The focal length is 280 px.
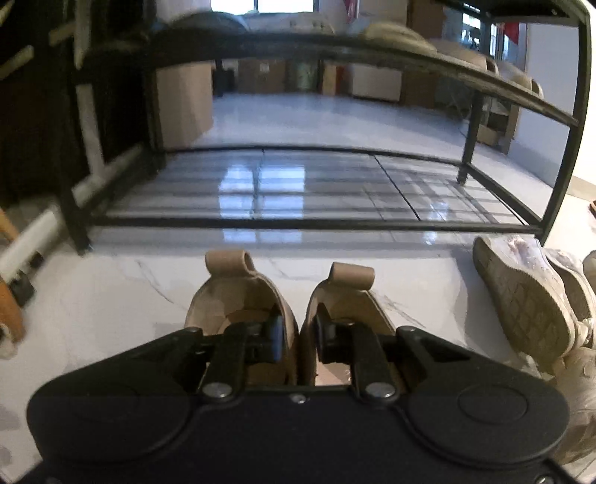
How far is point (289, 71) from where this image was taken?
2.387 meters

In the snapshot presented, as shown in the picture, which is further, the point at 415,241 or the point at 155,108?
the point at 155,108

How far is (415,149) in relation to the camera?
85.9 cm

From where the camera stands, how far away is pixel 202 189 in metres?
0.492

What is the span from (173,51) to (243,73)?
8.382 ft

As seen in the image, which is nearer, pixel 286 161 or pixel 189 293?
pixel 189 293

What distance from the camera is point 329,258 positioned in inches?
13.50

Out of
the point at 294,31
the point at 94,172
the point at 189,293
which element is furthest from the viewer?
the point at 94,172

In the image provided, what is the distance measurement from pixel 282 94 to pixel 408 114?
1.225 meters

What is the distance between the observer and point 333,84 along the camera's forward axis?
8.075 feet

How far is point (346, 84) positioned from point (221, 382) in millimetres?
2909

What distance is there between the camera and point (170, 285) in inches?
11.38

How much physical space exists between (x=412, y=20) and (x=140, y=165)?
2.668m

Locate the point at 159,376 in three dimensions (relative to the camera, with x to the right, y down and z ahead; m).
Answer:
(-0.034, 0.031, 0.056)

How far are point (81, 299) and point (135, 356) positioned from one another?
0.951 ft

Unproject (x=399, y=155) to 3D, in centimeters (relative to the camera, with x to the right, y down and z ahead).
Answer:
(22.2, -20.8, 57.5)

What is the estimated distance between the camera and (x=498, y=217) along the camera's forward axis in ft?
1.573

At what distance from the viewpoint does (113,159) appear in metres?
0.422

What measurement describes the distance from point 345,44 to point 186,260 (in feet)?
1.006

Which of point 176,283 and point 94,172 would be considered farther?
point 94,172

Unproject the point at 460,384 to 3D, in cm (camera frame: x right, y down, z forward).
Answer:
(3.8, 3.3, 5.2)

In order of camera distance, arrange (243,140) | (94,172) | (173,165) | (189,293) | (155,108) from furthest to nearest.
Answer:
(243,140)
(173,165)
(155,108)
(94,172)
(189,293)

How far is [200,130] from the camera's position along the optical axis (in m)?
0.835
